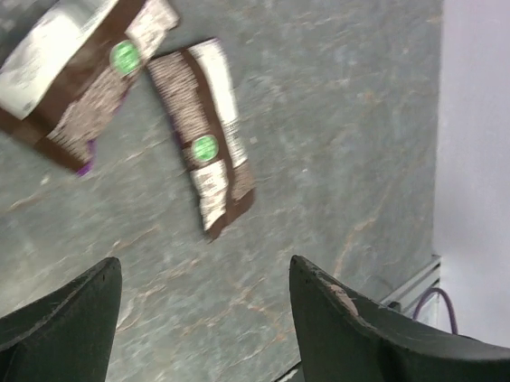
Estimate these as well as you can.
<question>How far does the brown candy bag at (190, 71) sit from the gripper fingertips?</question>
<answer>Around 141mm</answer>
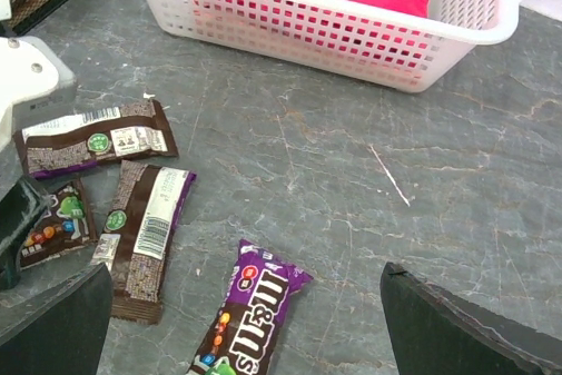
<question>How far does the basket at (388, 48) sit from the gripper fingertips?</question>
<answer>Around 324mm</answer>
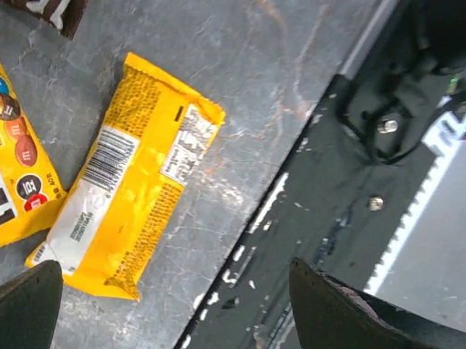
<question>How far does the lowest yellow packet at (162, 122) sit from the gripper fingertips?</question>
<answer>Around 90mm</answer>
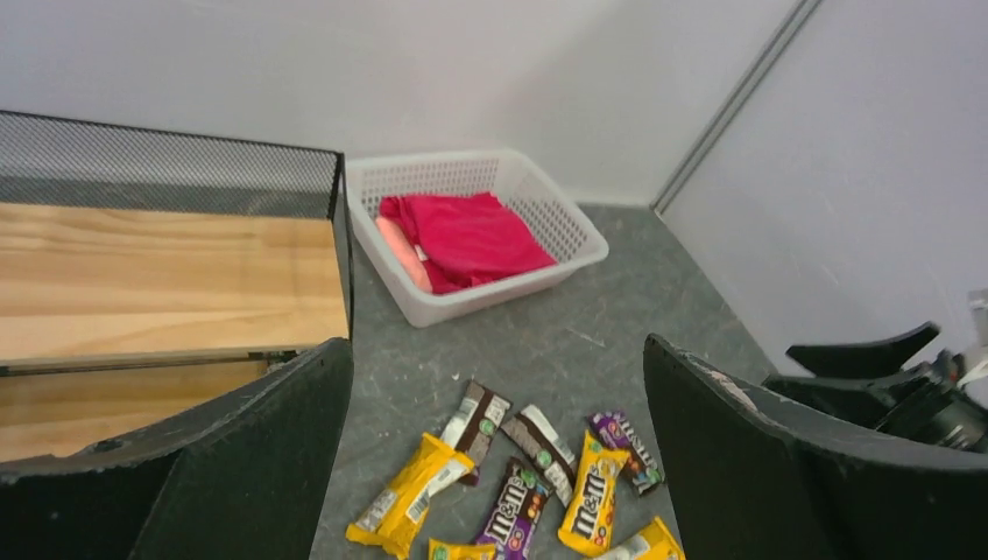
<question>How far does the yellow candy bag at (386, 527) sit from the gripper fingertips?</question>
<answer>Around 395mm</answer>
